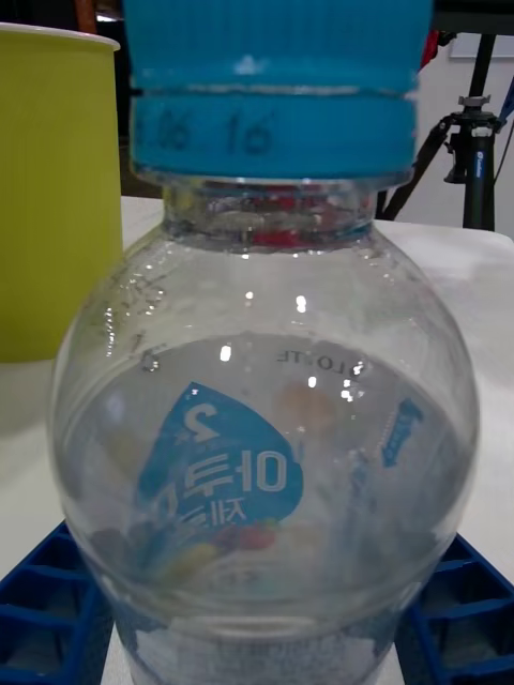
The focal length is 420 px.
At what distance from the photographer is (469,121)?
3.124ft

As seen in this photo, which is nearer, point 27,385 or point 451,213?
point 27,385

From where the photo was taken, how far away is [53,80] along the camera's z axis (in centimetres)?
25.9

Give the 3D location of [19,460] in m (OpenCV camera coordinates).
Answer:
(-0.144, 0.071, 0.256)

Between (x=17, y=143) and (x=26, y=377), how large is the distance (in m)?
0.17

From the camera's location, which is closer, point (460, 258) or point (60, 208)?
point (60, 208)

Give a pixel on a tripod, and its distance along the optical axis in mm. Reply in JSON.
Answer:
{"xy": [475, 140], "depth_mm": 961}

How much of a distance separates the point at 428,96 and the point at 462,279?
65.50 inches

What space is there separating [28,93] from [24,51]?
2.1 cm

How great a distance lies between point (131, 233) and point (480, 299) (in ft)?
1.60

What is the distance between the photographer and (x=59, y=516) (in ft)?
0.73

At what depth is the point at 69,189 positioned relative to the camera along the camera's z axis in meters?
0.30

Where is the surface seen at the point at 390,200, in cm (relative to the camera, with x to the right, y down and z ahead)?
(39.4, -42.2, 122.6)

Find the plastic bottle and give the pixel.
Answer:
(268, 428)

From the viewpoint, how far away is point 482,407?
31.1 cm

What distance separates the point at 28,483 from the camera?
0.24m

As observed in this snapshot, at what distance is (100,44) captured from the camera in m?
0.28

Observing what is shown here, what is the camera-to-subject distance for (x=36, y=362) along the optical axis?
347 millimetres

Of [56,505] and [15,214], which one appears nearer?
[56,505]
